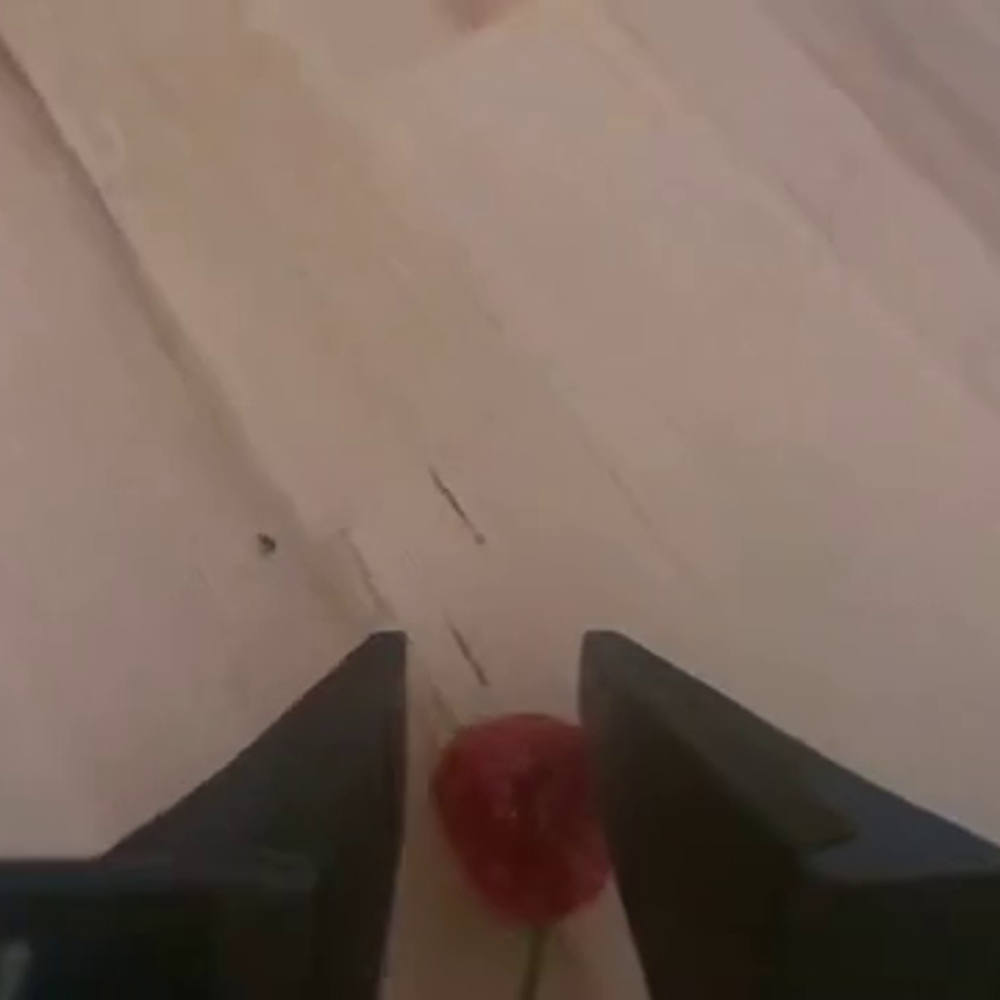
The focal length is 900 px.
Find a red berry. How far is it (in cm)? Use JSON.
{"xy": [512, 776], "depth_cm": 10.8}
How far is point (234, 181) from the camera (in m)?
0.16
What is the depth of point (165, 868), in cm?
3.5
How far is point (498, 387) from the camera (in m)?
0.14
